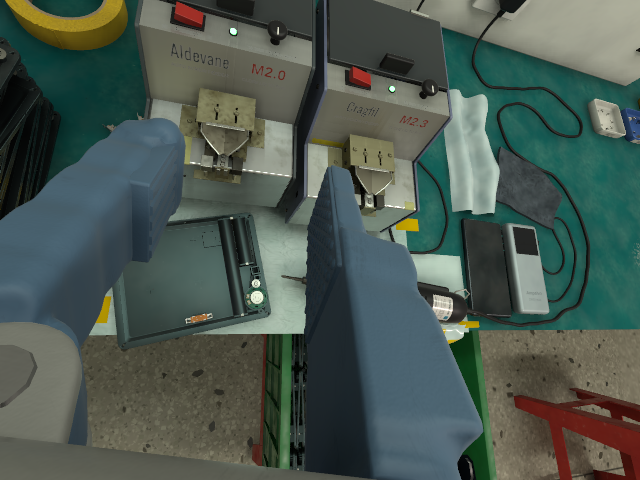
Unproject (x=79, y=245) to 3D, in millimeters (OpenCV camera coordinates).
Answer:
(-47, 1, 64)

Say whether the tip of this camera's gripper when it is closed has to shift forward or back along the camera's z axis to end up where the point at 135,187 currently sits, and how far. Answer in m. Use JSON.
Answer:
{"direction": "back", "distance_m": 0.057}

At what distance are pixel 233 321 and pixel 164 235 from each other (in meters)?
0.116

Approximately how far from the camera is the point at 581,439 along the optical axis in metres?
1.355

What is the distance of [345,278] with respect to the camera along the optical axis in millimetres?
74

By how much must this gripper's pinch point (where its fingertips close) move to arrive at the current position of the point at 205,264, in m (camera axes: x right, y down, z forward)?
(-0.120, 0.045, 0.206)

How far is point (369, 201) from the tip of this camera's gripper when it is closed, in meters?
0.183

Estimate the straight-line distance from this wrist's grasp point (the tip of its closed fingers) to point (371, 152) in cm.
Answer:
19.7

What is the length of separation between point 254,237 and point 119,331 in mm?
158

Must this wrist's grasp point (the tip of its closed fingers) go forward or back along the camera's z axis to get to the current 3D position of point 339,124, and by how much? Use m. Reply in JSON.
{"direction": "forward", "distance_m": 0.165}

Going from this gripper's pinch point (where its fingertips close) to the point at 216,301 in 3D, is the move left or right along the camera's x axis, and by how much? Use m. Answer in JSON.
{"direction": "left", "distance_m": 0.106}

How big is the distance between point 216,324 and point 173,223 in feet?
0.380

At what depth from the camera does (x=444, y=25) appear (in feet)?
1.863

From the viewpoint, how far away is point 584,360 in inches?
57.79

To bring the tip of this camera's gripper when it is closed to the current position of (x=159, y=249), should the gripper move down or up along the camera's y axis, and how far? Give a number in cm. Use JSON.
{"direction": "down", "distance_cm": 2.9}

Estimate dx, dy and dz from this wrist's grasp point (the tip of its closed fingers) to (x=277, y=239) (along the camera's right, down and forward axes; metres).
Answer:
(-0.048, 0.018, 0.240)

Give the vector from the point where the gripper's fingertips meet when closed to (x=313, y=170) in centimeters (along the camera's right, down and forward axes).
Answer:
(-0.4, -4.9, 17.8)

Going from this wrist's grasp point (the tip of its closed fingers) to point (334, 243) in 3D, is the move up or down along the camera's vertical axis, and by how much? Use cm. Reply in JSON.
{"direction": "down", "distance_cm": 2.0}

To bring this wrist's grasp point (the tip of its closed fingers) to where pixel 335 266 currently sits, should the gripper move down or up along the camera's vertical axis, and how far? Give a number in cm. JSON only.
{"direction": "down", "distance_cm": 2.5}

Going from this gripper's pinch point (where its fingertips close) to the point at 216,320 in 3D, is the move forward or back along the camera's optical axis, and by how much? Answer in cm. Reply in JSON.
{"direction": "forward", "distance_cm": 19.5}
